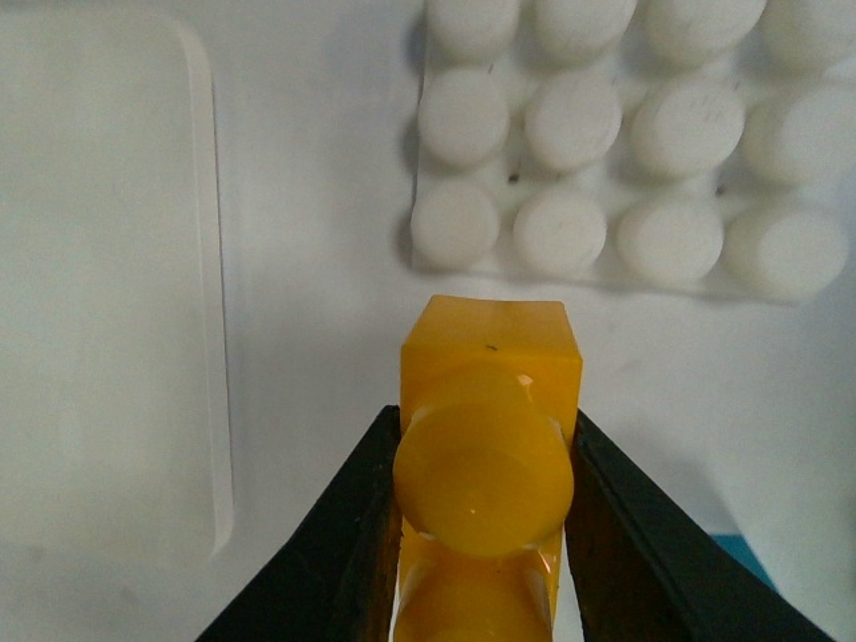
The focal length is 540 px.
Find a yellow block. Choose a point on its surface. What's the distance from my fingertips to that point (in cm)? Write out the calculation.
Where the fingertips would meet: at (481, 425), depth ~ 10.2 cm
Yellow block: at (491, 368), depth ~ 8.9 cm
Ahead = object depth - fingertip depth = 8.9 - 10.2 = -1.3 cm
Right of the fingertips ~ 0.0 cm
Down from the fingertips ~ -1.2 cm
Total distance = sqrt(ahead**2 + right**2 + down**2) = sqrt((-1.3)**2 + 0.0**2 + (-1.2)**2) = 1.8 cm
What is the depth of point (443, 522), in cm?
7.6
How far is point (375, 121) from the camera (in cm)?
18.9
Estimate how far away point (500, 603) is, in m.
0.08
